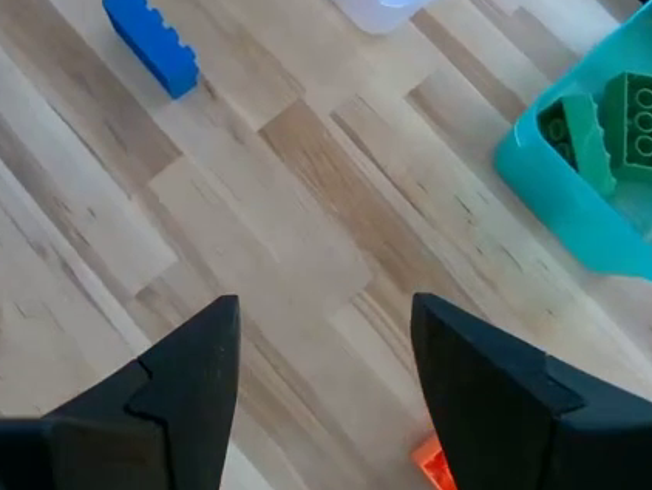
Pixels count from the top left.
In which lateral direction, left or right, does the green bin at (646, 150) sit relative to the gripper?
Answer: The answer is right.
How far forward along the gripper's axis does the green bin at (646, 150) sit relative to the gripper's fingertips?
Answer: Something like 8.5 inches.
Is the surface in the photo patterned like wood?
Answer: Yes, it has a wood-grain pattern of pale and darker strips.
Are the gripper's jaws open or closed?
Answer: The jaws are open, with a wide gap between them.
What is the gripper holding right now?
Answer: The gripper isn't holding anything; there is nothing between its jaws.
